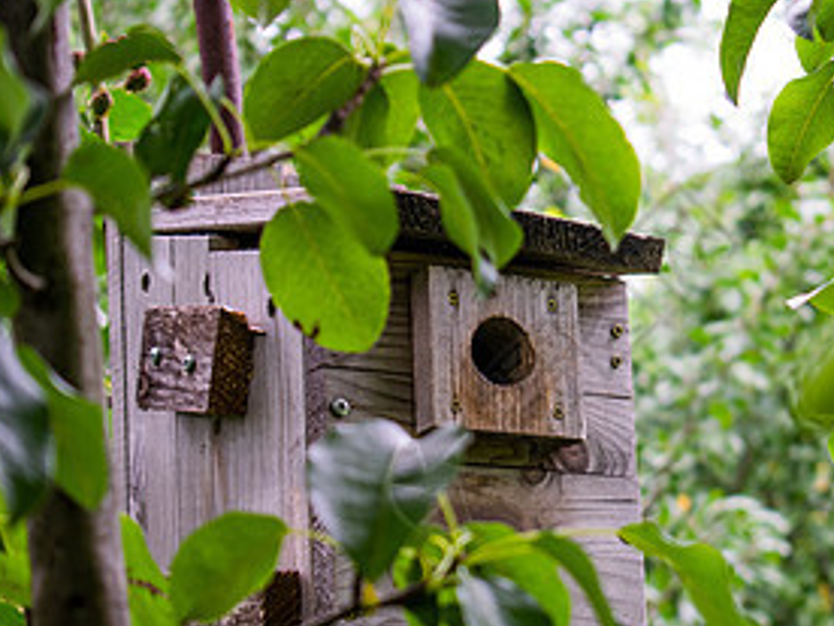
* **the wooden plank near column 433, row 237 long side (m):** 0.3
